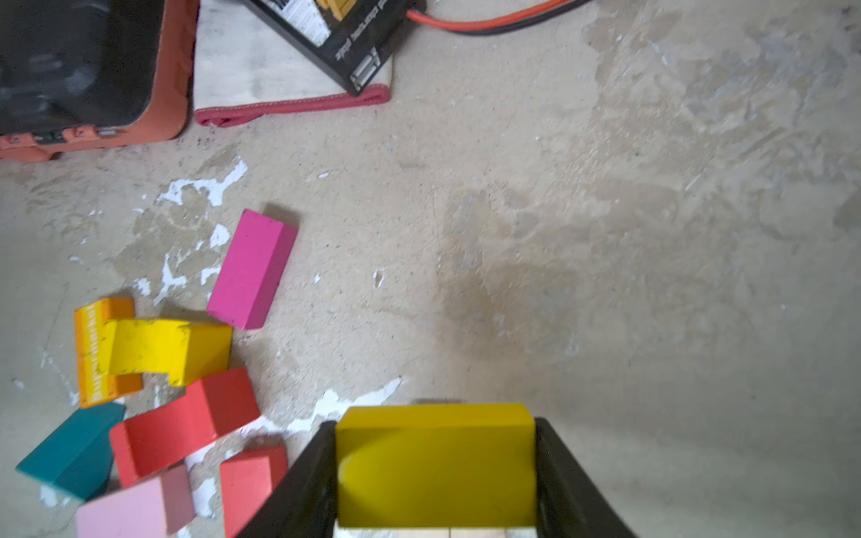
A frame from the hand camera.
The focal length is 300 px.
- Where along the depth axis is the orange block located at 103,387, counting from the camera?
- Approximately 18.2cm.
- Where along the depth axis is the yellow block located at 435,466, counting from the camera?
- Approximately 8.5cm.
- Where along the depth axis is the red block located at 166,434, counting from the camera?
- Approximately 16.6cm.
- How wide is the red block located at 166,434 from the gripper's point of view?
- Approximately 2.9cm.
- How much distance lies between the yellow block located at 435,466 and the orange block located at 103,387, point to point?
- My estimate is 22.1cm.
